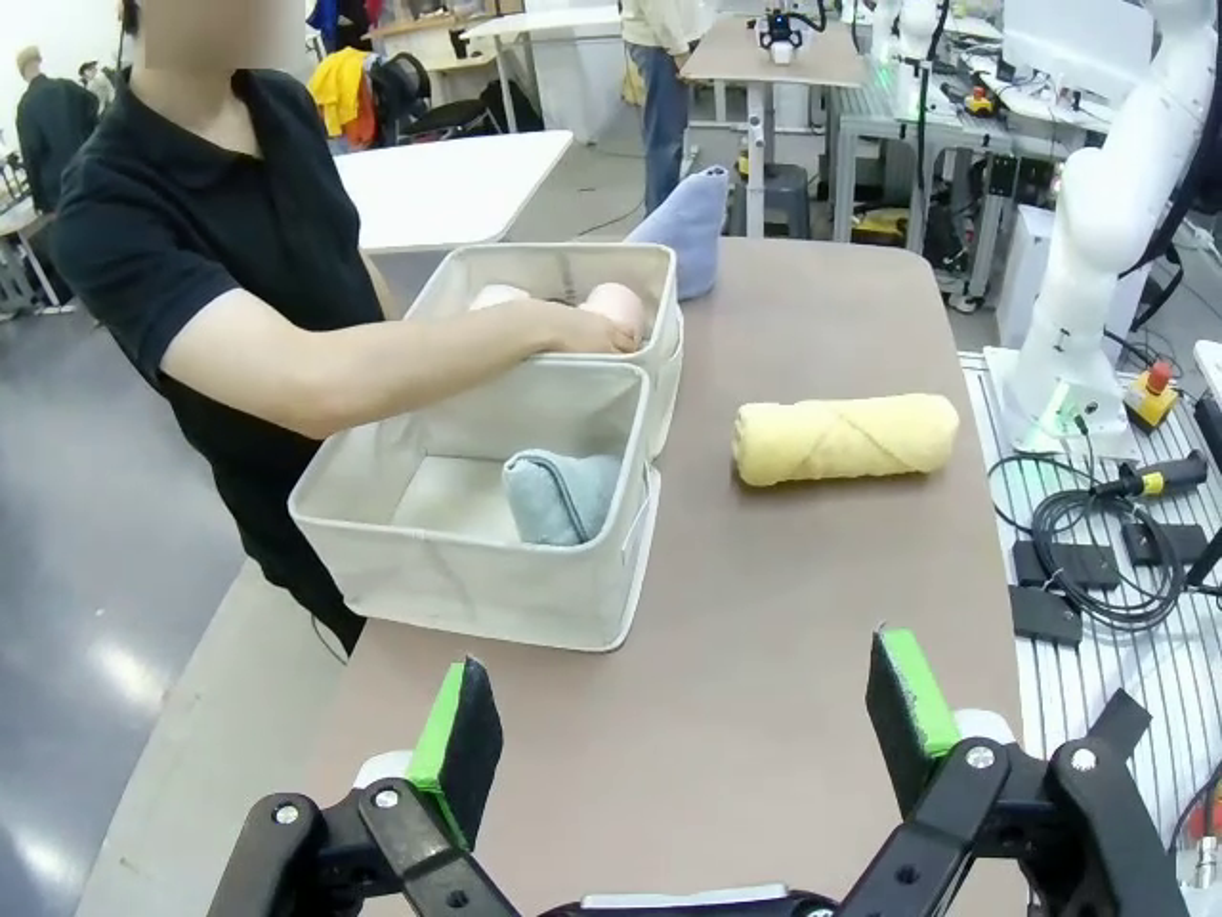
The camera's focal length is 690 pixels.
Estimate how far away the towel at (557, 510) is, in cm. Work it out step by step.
True size ~ 6.6 cm
Edge pixels: (555, 545), (562, 456)
Apparent size = sqrt((562 - 555)**2 + (545 - 456)**2) = 89 px
Distance from the camera = focal length * true size / apparent size = 690 * 6.6 / 89 = 51.2 cm
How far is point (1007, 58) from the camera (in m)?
1.81
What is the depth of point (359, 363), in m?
0.52
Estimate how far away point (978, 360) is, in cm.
101.8
